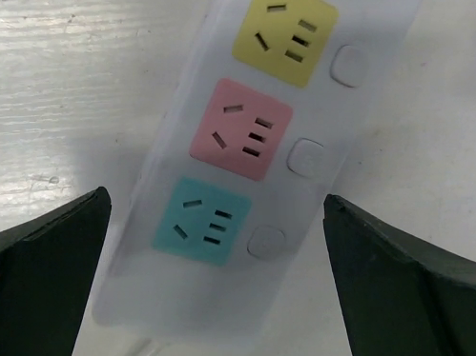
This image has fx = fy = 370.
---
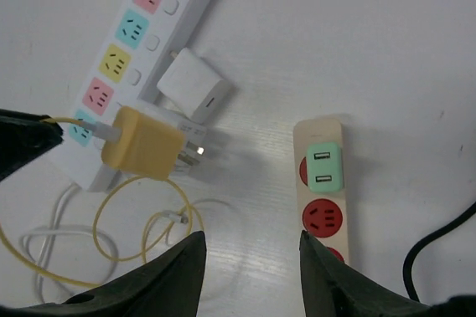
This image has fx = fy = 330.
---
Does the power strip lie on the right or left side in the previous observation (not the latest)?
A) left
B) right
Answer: B
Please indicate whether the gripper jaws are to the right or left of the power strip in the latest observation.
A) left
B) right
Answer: B
